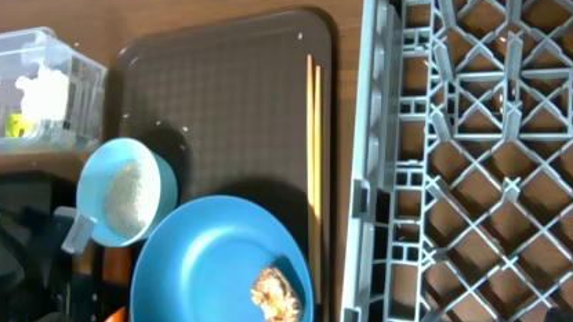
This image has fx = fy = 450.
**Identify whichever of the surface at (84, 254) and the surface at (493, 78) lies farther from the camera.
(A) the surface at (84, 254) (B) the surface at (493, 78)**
(A)

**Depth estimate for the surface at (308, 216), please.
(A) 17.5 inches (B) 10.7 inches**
(A)

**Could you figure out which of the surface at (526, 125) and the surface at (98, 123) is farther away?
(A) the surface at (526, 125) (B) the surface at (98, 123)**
(B)

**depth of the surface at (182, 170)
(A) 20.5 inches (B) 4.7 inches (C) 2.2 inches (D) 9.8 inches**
(A)

